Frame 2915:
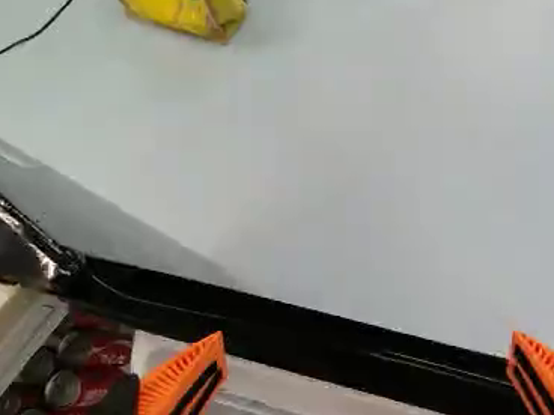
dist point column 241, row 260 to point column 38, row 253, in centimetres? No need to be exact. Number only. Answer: 87
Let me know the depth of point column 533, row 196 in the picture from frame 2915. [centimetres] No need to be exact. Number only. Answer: 96
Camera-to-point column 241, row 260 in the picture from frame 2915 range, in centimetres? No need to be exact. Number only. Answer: 113
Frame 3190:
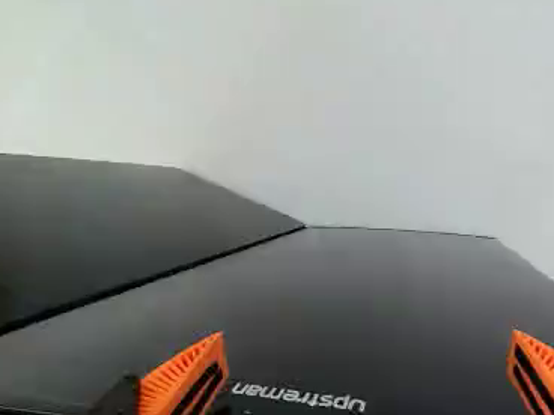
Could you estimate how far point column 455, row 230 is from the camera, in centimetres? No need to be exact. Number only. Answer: 81
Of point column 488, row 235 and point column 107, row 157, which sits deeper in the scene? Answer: point column 107, row 157
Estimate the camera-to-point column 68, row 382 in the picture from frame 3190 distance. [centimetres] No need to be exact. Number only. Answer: 21
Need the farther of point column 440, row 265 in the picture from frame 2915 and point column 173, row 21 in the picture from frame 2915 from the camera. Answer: point column 173, row 21 in the picture from frame 2915
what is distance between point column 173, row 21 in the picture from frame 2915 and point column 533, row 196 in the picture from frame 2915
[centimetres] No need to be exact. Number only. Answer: 139
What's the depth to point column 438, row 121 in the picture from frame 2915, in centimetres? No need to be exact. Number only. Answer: 114
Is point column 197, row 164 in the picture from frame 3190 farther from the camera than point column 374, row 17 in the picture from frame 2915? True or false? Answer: False
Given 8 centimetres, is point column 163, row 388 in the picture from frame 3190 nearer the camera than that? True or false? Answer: False
